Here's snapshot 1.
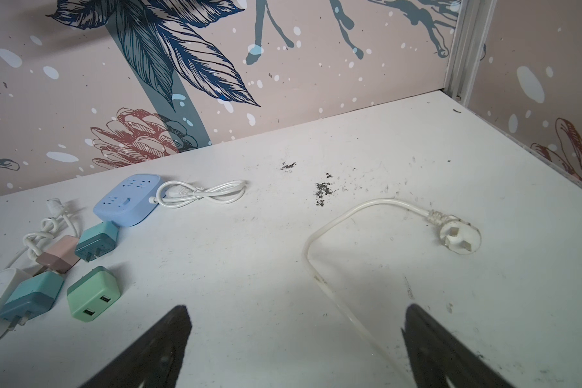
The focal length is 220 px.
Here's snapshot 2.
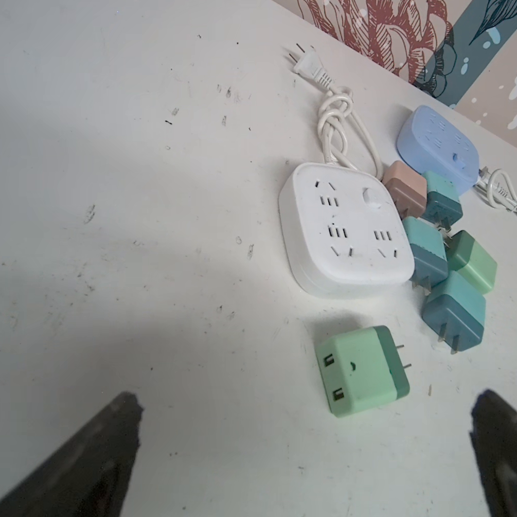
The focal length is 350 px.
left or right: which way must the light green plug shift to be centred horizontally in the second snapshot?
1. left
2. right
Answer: 1
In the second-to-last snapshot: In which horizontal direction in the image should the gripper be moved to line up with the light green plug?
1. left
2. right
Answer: 1
